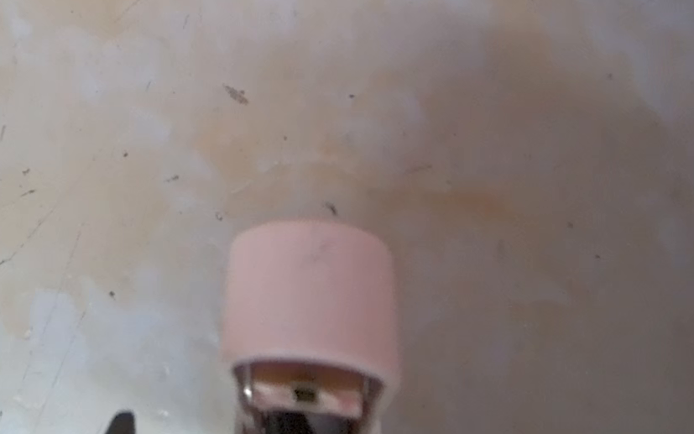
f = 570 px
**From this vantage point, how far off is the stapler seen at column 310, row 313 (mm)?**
68 mm

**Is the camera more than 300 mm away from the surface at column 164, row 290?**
No

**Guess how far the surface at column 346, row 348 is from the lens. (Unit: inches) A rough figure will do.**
3 in

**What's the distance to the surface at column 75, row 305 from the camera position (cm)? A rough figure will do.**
13 cm

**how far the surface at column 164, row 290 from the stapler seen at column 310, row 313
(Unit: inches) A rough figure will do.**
3 in

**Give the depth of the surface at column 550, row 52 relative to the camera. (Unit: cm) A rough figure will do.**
14 cm

